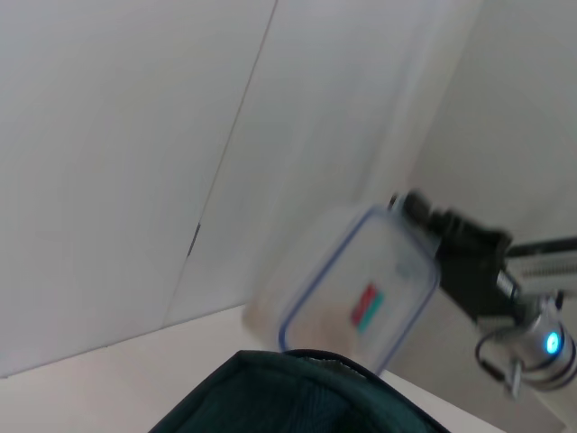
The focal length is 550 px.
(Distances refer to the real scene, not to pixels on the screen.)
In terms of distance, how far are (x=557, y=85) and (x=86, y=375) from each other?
132.5 centimetres

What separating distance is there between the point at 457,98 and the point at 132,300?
1159 mm

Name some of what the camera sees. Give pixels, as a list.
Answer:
- lunch box (355, 289)
- bag (288, 397)

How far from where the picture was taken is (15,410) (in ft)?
1.434

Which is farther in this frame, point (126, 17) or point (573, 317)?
point (573, 317)

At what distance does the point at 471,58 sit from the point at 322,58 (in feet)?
2.853

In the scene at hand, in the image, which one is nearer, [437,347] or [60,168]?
[60,168]

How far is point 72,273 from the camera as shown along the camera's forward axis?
19.42 inches

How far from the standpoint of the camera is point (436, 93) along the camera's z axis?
4.612ft

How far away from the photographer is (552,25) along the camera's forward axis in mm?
1395

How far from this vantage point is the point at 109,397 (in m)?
0.504

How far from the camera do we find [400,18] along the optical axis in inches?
37.34

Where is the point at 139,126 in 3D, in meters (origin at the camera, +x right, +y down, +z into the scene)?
(-0.127, -0.082, 0.490)

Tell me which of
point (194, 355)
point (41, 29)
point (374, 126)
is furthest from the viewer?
point (374, 126)

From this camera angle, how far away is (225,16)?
1.750 ft

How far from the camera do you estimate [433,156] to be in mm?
1502

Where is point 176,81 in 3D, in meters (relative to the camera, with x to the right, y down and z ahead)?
(-0.098, -0.127, 0.509)

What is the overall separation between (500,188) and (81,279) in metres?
1.207
